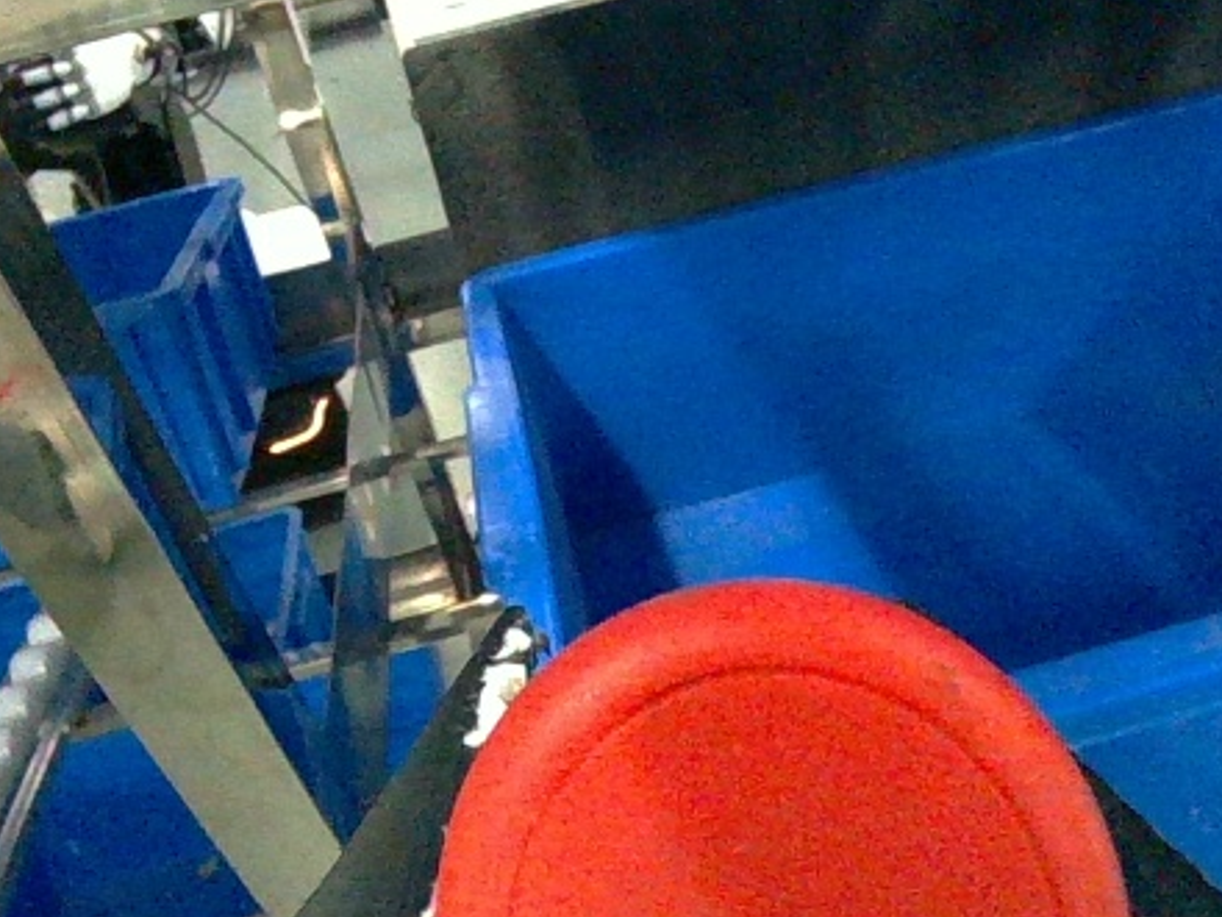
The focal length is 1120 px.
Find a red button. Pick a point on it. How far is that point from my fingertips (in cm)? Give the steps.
Where the fingertips would meet: at (708, 643), depth ≈ 10.0 cm
Red button: at (781, 848), depth ≈ 6.4 cm
Ahead = object depth - fingertip depth = 6.4 - 10.0 = -3.6 cm
Right of the fingertips ≈ 0.1 cm
Down from the fingertips ≈ 0.4 cm
Straight-line distance = √(ahead² + right² + down²) = √((-3.6)² + 0.1² + 0.4²) = 3.6 cm
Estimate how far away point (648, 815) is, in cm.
6.4
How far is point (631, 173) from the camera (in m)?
0.562
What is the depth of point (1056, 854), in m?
0.063
